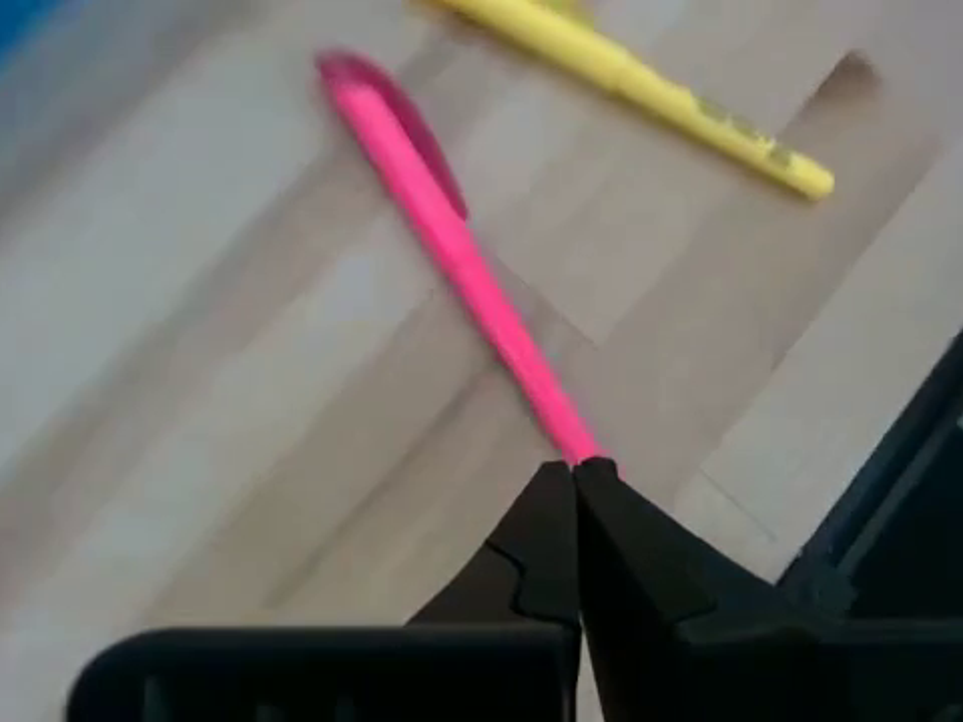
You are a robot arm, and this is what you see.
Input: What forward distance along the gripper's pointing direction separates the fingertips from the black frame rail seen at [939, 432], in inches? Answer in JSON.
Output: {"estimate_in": 4.0}
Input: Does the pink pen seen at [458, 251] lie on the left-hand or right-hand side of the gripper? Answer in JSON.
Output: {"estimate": "left"}
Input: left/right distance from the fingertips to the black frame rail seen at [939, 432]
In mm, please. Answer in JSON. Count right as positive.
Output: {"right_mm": 138}
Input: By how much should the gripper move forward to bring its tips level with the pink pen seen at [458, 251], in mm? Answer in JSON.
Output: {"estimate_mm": 80}
